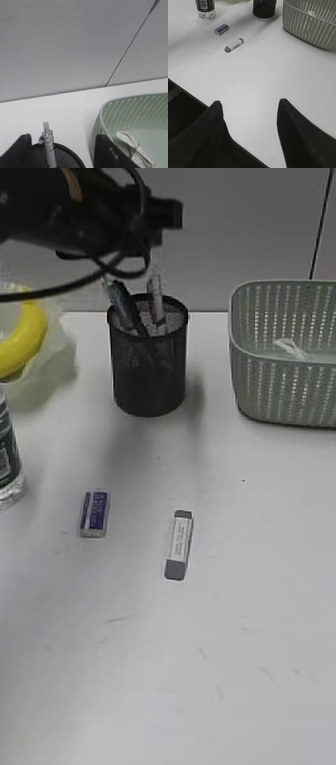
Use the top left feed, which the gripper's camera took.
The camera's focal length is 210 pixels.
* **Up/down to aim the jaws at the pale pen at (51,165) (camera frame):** down
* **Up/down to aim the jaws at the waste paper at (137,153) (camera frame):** down
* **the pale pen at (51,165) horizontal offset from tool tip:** left 1 centimetre
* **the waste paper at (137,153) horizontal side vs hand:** right
